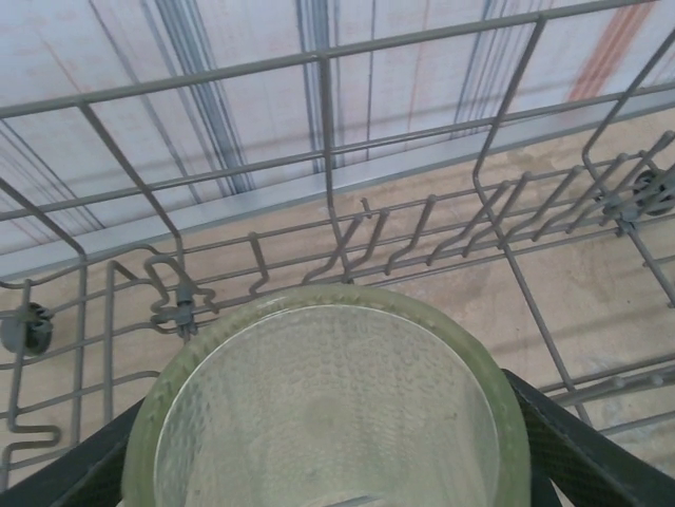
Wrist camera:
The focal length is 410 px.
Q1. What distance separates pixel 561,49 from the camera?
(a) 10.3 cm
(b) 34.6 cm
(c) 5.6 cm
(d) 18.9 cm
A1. (b)

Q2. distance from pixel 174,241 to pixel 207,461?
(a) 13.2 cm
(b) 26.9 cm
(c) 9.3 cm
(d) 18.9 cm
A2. (b)

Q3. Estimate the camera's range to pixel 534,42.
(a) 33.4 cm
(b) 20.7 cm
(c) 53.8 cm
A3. (b)

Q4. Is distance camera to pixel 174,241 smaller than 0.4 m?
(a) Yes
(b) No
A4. (a)

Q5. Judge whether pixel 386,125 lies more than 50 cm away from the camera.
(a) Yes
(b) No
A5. (b)

